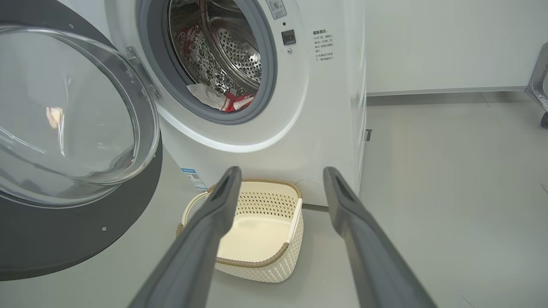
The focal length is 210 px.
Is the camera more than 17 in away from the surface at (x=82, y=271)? Yes.
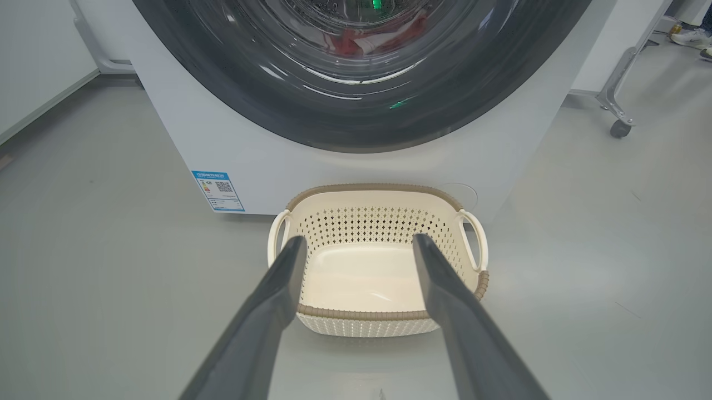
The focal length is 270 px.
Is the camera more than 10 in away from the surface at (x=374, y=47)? Yes.
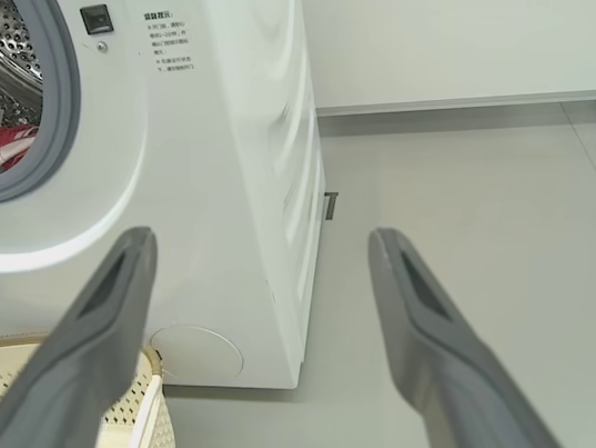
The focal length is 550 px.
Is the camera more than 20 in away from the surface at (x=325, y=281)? Yes.
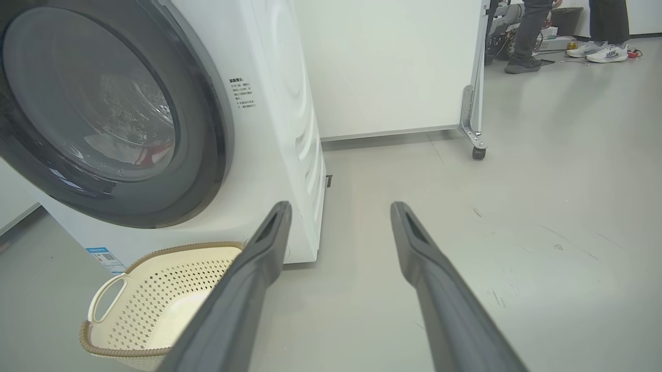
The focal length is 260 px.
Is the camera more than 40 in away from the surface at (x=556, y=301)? No.
